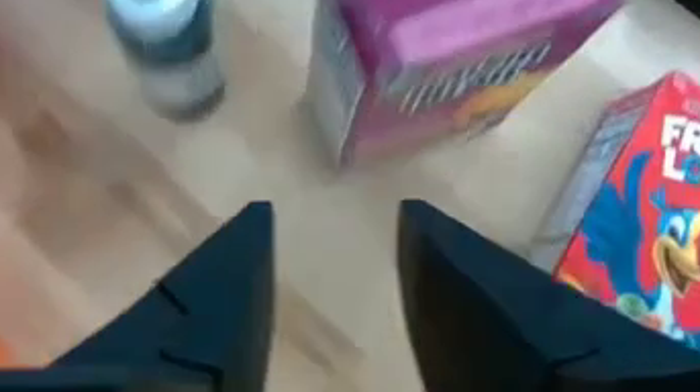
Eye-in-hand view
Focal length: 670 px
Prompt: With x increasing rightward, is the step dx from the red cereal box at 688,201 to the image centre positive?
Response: No.

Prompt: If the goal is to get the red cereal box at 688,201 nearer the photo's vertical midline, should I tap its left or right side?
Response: Right.

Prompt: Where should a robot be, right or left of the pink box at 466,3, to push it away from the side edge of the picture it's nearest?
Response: Right.

